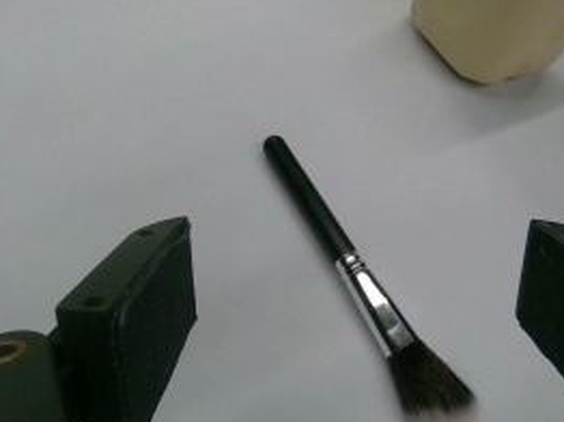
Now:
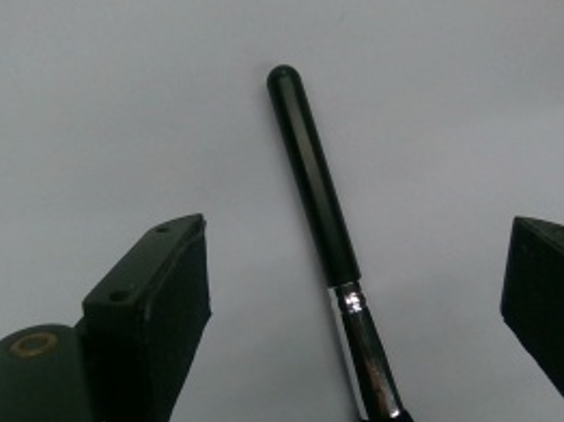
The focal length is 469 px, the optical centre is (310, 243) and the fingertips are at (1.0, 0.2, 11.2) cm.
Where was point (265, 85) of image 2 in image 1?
[261, 149]
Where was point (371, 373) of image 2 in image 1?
[384, 315]
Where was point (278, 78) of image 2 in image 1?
[272, 143]
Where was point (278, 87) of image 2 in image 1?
[273, 148]
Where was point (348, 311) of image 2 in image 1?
[352, 269]
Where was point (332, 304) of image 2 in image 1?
[341, 276]
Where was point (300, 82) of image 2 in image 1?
[286, 146]
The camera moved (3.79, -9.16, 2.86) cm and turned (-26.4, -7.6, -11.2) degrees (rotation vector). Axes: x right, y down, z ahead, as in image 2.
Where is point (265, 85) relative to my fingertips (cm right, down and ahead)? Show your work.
Match in image 1: (261, 149)
Lens distortion: small
Without the rotation = (261, 149) rotated by (26.4, 7.6, 11.2) degrees = (369, -122)
Shift in y = -122 - 85 = -207 px
Pixels from centre = -122 - 243 = -365 px
Depth = (focal length * move down - pixels from centre * move ahead) / shift = (469 * (-9.16) - (-365) * 2.86) / (-207) = (-4296.04 - (-1043.9)) / (-207) = -3252.14 / (-207) = 15.7 cm
Right of the camera = (x - centre x) * depth / focal length = (265 - 310) * 15.7 / 469 = -1.5 cm
Down from the camera = (y - centre y) * depth / focal length = (85 - 243) * 15.7 / 469 = -5.3 cm
Offset = (right, down, depth) - fingertips = (-1.5, -5.3, 15.7) - (1.0, 0.2, 11.2) = (-2.5, -5.5, 4.5) cm
If I closed now, would that point be between the fingertips? no
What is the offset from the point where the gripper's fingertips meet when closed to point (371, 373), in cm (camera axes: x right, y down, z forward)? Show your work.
Match in image 1: (384, 315)
Lens distortion: small
Without the rotation = (384, 315) rotated by (26.4, 7.6, 11.2) degrees = (459, 114)
Shift in y = 114 - 373 = -259 px
Pixels from centre = 114 - 243 = -129 px
Depth = (focal length * move down - pixels from centre * move ahead) / shift = (469 * (-9.16) - (-129) * 2.86) / (-259) = (-4296.04 - (-368.94)) / (-259) = -3927.1 / (-259) = 15.2 cm
Right of the camera = (x - centre x) * depth / focal length = (371 - 310) * 15.2 / 469 = 2.0 cm
Down from the camera = (y - centre y) * depth / focal length = (373 - 243) * 15.2 / 469 = 4.2 cm
Offset = (right, down, depth) - fingertips = (2.0, 4.2, 15.2) - (1.0, 0.2, 11.2) = (1.0, 4.0, 4.0) cm
If I closed now, would that point be between the fingertips? no
